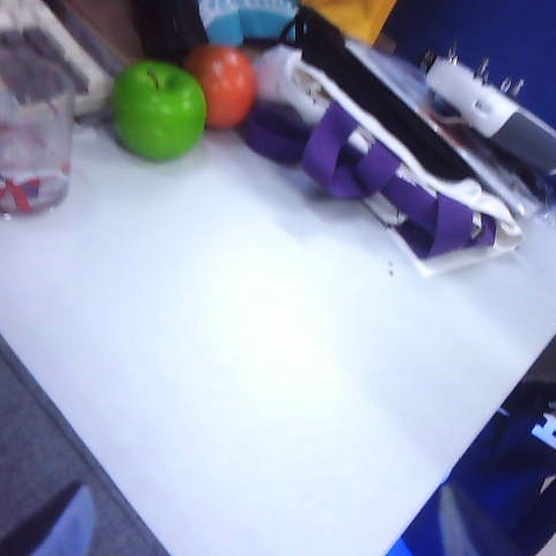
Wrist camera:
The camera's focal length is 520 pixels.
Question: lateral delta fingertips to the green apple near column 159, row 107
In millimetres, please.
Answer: Left: 121 millimetres

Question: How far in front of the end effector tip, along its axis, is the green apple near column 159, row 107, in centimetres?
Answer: 38.0 centimetres

